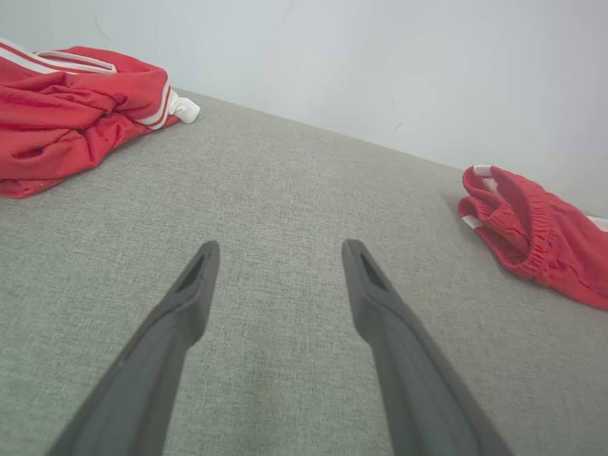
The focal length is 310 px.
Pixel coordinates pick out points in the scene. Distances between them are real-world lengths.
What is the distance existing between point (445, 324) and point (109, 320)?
0.698 feet

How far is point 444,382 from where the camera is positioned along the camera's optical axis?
6.1cm

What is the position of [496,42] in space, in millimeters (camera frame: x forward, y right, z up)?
(557, 335, 325)

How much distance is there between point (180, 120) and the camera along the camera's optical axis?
1.043 feet

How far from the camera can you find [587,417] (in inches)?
8.06

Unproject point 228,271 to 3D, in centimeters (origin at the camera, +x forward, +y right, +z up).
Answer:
(19.2, -4.8, -2.8)

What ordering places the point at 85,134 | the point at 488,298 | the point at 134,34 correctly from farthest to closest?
1. the point at 134,34
2. the point at 488,298
3. the point at 85,134

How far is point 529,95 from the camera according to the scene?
24.04 inches

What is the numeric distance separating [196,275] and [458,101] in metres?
0.67

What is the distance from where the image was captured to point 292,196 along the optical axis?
10.44 inches

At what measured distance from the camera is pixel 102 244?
0.18m

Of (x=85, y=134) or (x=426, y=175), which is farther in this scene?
(x=426, y=175)

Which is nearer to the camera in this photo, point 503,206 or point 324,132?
point 503,206

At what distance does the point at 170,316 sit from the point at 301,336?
118 mm

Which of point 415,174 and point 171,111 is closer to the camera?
point 171,111

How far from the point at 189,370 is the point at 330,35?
57.4 cm

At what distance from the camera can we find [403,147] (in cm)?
66.1

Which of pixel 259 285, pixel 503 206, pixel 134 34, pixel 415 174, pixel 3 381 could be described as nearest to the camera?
pixel 3 381

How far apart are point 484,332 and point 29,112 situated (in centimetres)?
36.3

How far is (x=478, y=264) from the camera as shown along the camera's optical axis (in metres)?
0.28

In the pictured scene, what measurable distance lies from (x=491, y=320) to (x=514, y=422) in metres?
0.07

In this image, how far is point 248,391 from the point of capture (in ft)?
0.49

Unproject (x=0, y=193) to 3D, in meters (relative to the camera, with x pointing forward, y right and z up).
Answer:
(0.177, -0.198, 0.023)
